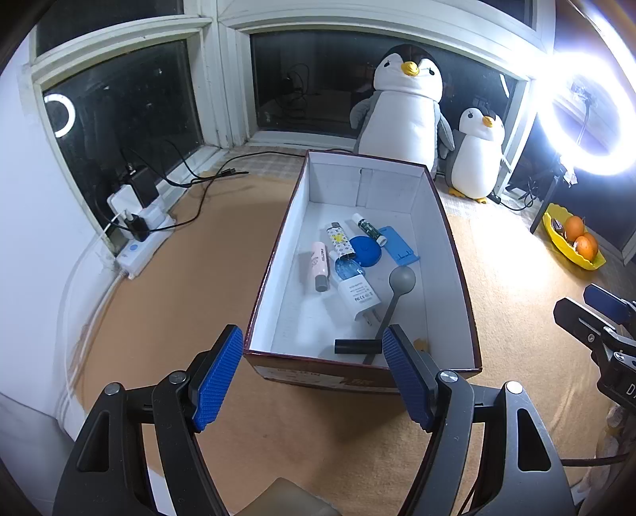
Estimate how far from the lens point (243, 370) is. Round it. Write numbers in words. twenty-five centimetres
Out of point (396, 233) and point (410, 399), which is closer in? point (410, 399)
Say the depth of point (328, 112). Round it. Write numbers in words. fifty-two centimetres
i need the depth for point (368, 414)
Round it. Write numbers in words. twenty-two centimetres
Between point (506, 159) and point (410, 399), what's the distance? Round it. Write numbers in words. fifty-eight centimetres
In this picture, how far from the camera is point (506, 159)? Round it. Write numbers in words. thirty-eight centimetres
